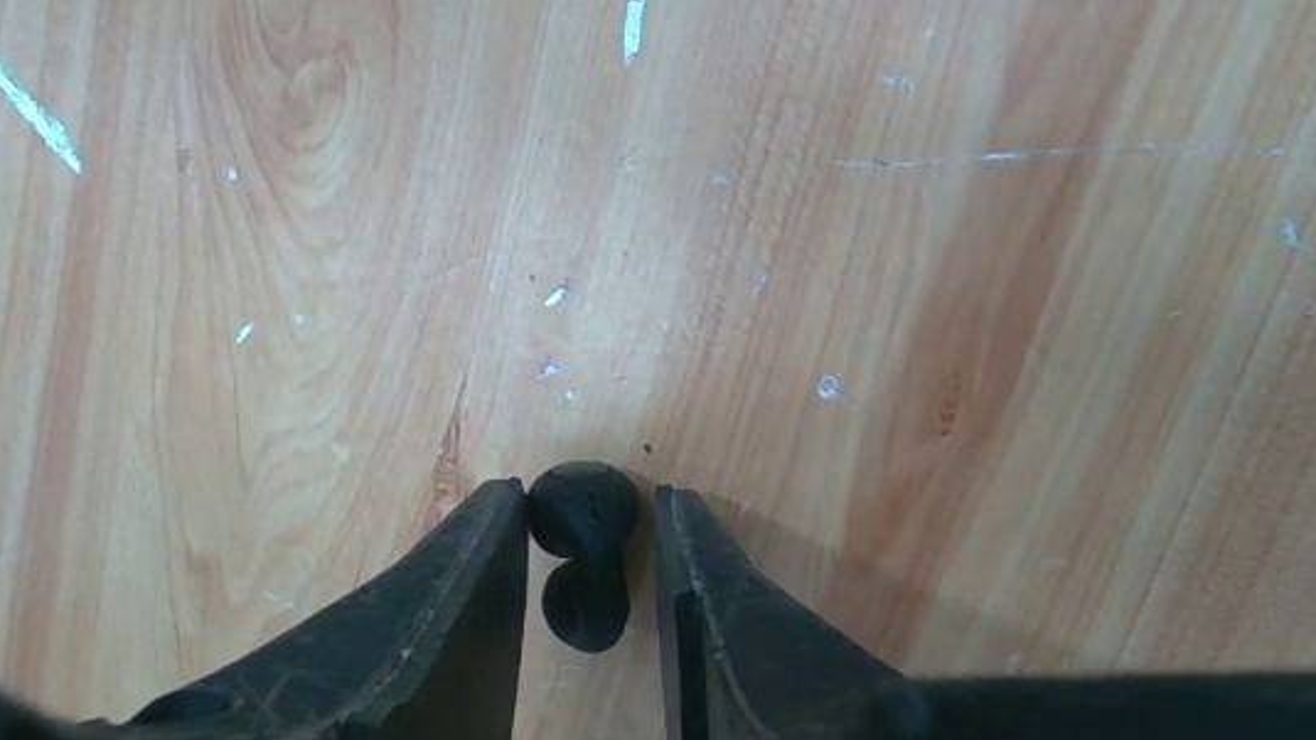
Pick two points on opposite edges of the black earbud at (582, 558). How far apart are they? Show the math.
True span ≈ 2.9 cm
Opposite edges: (582, 463), (582, 652)
Span in pixels = 652 - 463 = 189 px
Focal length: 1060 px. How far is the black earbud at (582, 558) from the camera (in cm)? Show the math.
Depth = focal length · true span / span in pixels = 1060 · 2.9 / 189 = 16.3 cm
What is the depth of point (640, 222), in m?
0.144
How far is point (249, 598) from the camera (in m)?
0.180
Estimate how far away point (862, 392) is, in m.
0.140
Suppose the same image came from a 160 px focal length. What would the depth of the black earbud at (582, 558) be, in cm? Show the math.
Depth = focal length · true span / span in pixels = 160 · 2.9 / 189 = 2.5 cm
